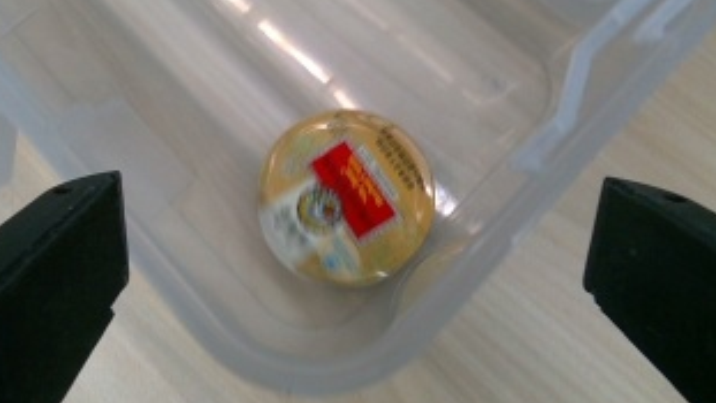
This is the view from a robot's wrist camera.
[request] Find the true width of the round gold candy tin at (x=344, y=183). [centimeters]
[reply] About 6.6 centimeters across.
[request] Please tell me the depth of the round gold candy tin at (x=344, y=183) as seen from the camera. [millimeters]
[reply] Depth: 191 millimeters.
